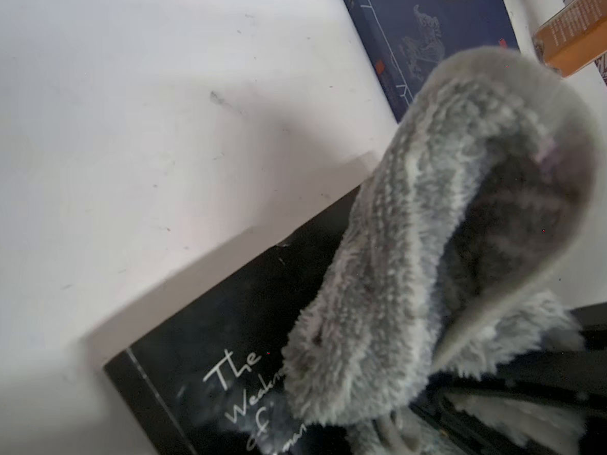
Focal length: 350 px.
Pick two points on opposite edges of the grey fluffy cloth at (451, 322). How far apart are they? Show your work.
Actual span ≈ 7.3 cm
Opposite edges: (318, 292), (569, 349)
Span in the image = √((569 − 318)² + (349 − 292)²) = 257 px
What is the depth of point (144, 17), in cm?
12.9
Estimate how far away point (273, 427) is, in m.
0.110
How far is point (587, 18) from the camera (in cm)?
31.1
